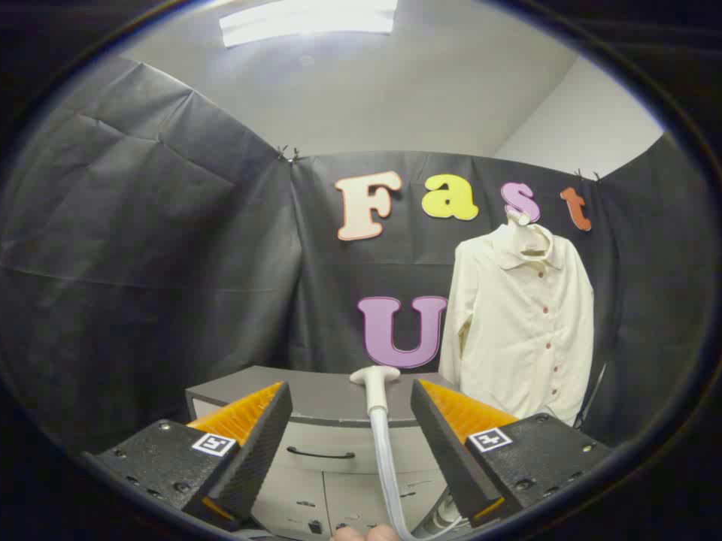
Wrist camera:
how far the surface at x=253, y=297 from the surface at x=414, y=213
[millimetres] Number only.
677
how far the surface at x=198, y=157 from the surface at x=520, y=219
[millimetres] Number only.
879
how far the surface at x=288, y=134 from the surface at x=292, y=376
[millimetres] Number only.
2428
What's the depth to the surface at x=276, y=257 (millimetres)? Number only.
771
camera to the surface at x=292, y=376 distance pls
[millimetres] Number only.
532
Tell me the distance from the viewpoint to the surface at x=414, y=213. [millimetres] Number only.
926
